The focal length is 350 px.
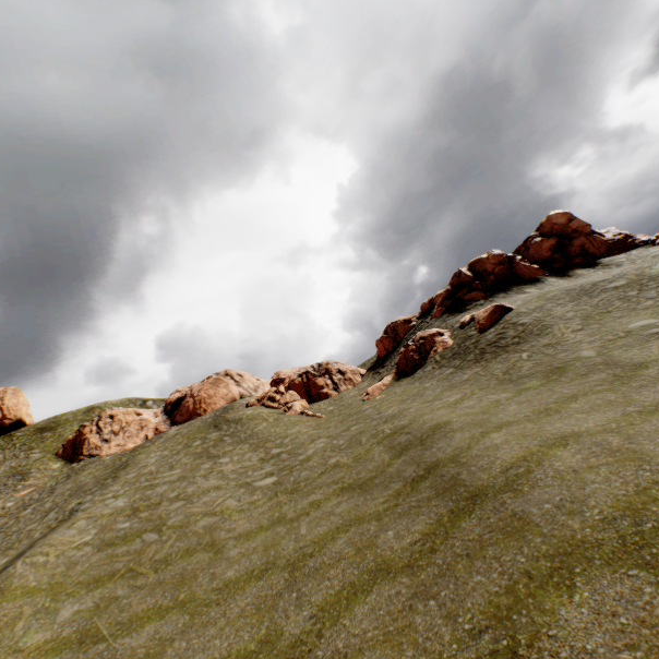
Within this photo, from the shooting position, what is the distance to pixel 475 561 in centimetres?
698

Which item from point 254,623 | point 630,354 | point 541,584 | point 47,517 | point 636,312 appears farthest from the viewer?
point 47,517

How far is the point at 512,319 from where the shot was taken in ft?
83.2

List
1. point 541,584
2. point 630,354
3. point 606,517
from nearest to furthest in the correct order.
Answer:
point 541,584
point 606,517
point 630,354

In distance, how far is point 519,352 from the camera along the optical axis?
2087cm

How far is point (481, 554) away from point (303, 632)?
4.34 m

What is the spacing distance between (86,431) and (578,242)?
211ft

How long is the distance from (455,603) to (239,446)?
75.5ft

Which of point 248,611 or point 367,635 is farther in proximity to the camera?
point 248,611

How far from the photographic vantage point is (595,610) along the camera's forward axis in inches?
196

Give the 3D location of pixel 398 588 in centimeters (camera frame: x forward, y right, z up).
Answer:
(759, 149, -562)

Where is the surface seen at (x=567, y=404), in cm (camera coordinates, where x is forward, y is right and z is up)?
(1239, 833, -264)

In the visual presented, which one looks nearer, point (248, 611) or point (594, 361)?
point (248, 611)

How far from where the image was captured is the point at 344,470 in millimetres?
16603

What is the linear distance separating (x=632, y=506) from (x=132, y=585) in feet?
50.3

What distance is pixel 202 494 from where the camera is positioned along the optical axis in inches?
771

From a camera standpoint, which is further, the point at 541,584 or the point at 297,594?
the point at 297,594

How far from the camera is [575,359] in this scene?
16.4 meters

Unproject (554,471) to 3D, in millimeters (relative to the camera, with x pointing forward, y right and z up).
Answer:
(8073, 5129, -3263)

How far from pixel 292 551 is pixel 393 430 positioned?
872 cm

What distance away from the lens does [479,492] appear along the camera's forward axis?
29.8 ft

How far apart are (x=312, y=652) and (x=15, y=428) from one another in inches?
3194

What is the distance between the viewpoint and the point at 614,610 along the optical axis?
16.0 ft
